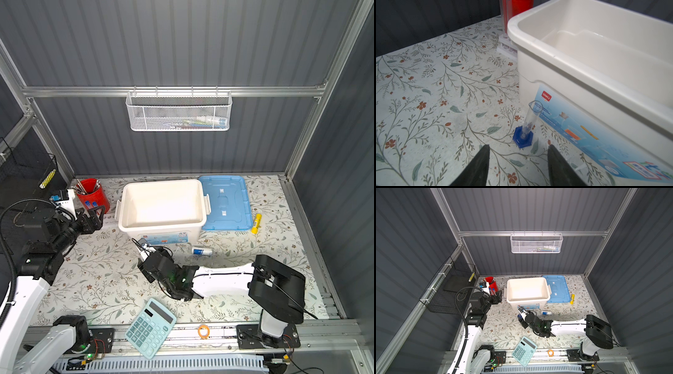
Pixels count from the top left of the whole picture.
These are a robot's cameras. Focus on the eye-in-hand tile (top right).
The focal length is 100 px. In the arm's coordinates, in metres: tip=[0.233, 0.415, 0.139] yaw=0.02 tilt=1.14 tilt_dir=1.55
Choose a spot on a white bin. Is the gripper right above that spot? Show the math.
White bin: pixel (557, 56)
Spot straight below the gripper: (512, 165)
Gap right in the image: about 0.034 m
Gap up in the image: about 0.068 m
Image right, in the arm's axes = (cos(yaw), sin(yaw)) = (cos(0.02), sin(0.02)) = (1.000, 0.020)
Image up, in the arm's axes = (-sin(yaw), cos(yaw)) = (-0.020, 1.000)
Move = gap right * image right + gap up * image up = 0.034 * (1.000, 0.020) + 0.068 * (-0.020, 1.000) = (0.033, 0.069) m
New position = tip + move = (0.233, 0.415) + (0.033, 0.069) = (0.266, 0.484) m
Distance to move = sqrt(0.033^2 + 0.069^2) = 0.076 m
Lined up (within 0.02 m)? 0.076 >= 0.02, so no
